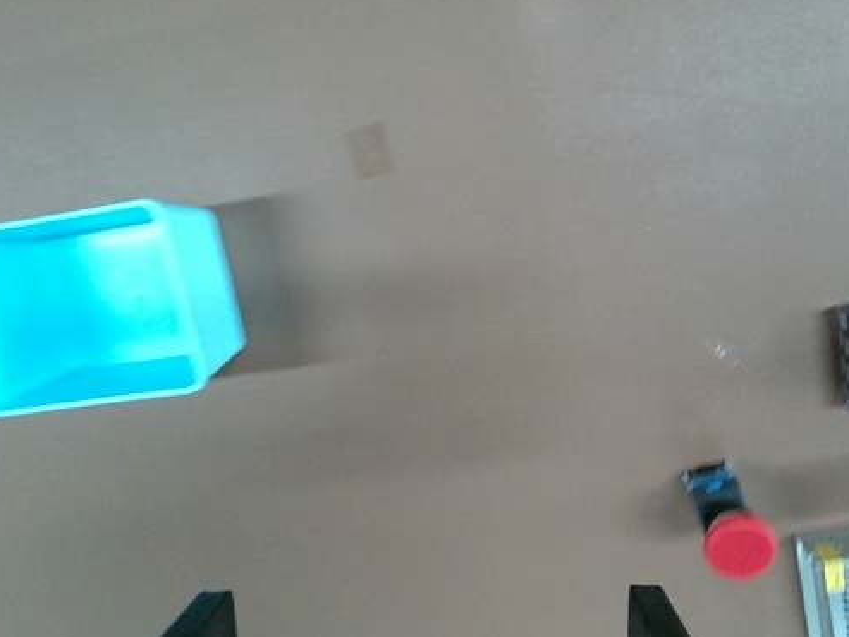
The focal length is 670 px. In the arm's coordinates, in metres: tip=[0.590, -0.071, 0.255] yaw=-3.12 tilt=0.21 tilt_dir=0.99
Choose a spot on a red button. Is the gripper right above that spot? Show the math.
Red button: pixel (741, 541)
Where the gripper would land: (511, 341)
Error right in the image: about 0.128 m
Error up in the image: about -0.091 m
Image right, in the arm's axes = (cos(yaw), sin(yaw)) = (cos(-3.12), sin(-3.12)) = (-1.000, -0.022)
Image up, in the arm's axes = (-sin(yaw), cos(yaw)) = (0.022, -1.000)
Move = error right * image right + error up * image up = 0.128 * (-1.000, -0.022) + (-0.091) * (0.022, -1.000) = (-0.130, 0.088) m
Goal = tip + move = (0.590, -0.071) + (-0.130, 0.088) = (0.460, 0.017) m
Distance to move = sqrt((-0.130)^2 + 0.088^2) = 0.157 m
Lined up (within 0.02 m)? 0.157 >= 0.02, so no
